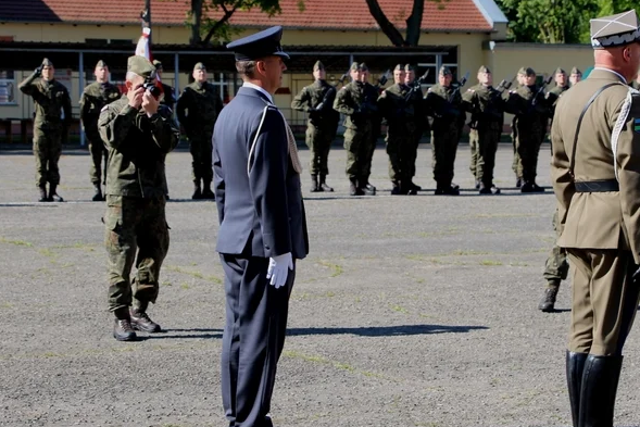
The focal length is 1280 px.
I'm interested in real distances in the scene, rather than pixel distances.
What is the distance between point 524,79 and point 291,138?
16.1m

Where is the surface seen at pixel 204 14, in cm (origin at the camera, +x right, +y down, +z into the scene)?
(-425, -733, 4742)

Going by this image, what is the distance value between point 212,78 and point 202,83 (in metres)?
26.8

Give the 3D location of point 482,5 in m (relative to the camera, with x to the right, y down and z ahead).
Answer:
(6.86, -8.74, 53.92)

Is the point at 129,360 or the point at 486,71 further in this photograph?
the point at 486,71

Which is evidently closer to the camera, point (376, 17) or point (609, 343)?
point (609, 343)

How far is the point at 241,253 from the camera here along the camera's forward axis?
6068 millimetres

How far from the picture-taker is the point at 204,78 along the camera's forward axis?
63.1 feet

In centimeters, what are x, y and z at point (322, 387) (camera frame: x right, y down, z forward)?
(1, 100, 738)

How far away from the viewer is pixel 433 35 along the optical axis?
5347cm

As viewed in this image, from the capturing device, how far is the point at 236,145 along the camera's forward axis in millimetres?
6082

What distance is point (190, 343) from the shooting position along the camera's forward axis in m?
8.70

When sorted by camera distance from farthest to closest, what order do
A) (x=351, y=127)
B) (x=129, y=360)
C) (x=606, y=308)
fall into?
(x=351, y=127), (x=129, y=360), (x=606, y=308)

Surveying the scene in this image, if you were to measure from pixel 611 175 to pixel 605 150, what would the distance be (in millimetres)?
115

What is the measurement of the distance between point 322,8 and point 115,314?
1766 inches

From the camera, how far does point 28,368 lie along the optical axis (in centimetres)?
791

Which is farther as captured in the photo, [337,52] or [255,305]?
[337,52]

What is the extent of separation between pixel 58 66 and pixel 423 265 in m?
29.3

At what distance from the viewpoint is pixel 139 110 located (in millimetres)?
8695

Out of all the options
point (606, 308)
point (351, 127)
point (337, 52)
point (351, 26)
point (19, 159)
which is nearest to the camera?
point (606, 308)

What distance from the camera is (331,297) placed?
35.1 feet

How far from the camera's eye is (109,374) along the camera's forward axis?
775 cm

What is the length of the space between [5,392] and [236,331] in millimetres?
1835
